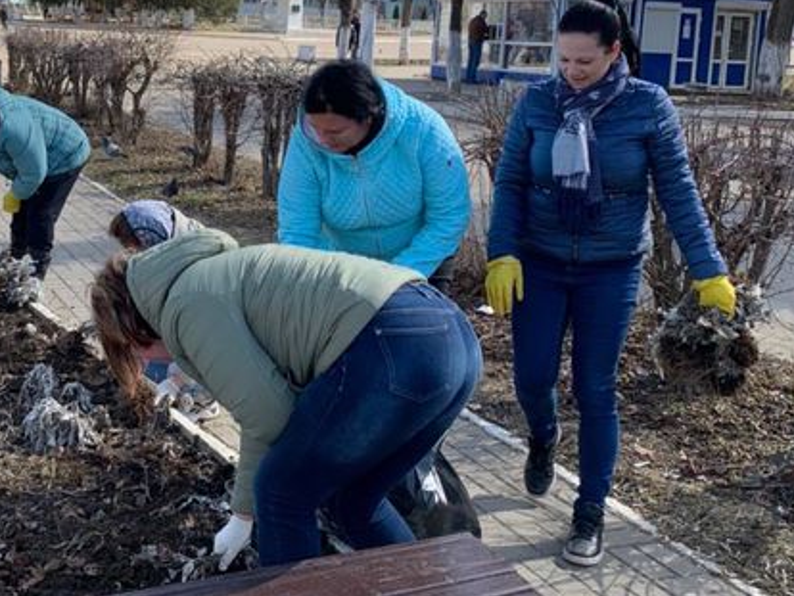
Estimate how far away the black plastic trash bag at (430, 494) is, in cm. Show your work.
Edges: (426, 456), (480, 537)
True size ≈ 25.2 cm
Size in pixels = √((480 − 426)² + (537 − 456)²) = 97 px
Focal length ≈ 1130 px
Distance from the camera = focal length × true size ÷ size in pixels = 1130 × 25.2 ÷ 97 = 293.6 cm
